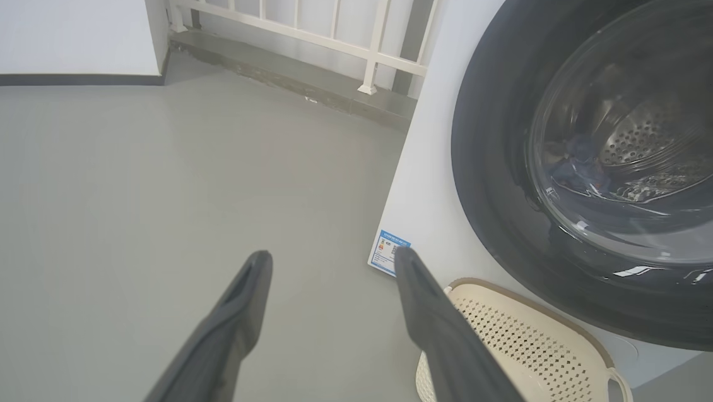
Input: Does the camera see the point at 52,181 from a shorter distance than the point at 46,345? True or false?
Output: False
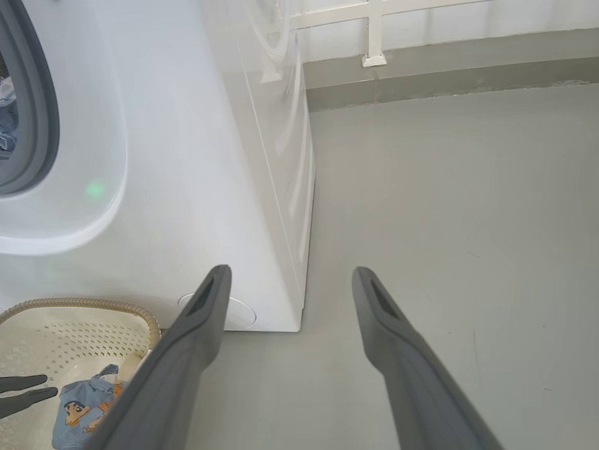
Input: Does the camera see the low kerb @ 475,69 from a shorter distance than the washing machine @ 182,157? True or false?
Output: False
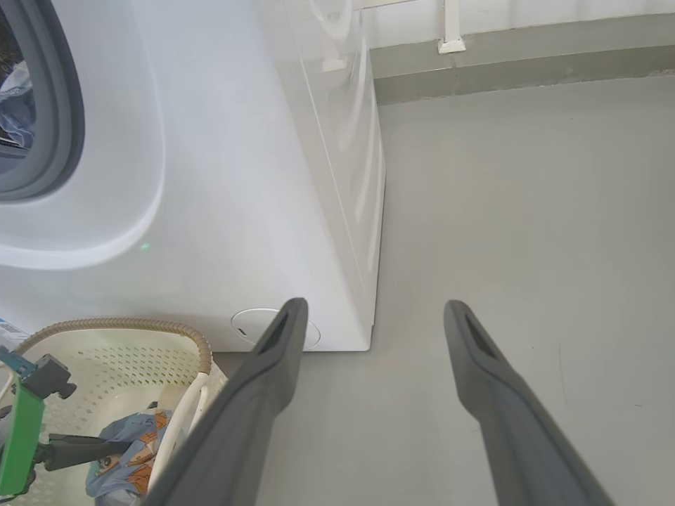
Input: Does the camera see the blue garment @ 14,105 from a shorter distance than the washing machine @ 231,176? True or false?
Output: False
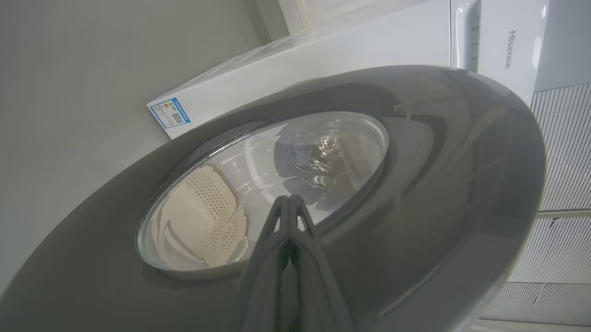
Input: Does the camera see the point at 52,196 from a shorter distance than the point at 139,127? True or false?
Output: True
